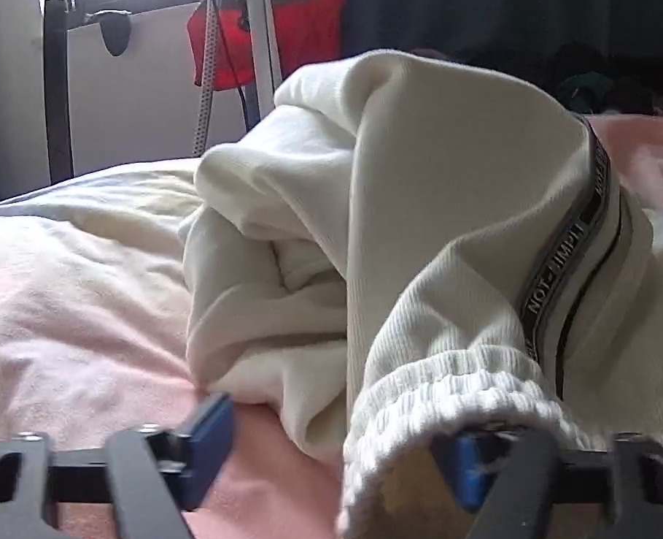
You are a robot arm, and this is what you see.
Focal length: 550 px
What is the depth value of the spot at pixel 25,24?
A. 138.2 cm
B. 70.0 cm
A

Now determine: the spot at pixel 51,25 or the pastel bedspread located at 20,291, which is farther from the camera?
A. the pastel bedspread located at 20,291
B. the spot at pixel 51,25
B

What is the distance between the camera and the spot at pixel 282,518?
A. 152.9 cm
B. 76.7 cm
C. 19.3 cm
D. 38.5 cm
C

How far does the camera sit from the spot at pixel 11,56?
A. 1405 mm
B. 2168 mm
A

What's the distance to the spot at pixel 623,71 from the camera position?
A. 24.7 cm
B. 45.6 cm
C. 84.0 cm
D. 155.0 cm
D

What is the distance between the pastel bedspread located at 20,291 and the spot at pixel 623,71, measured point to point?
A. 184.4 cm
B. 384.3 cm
A

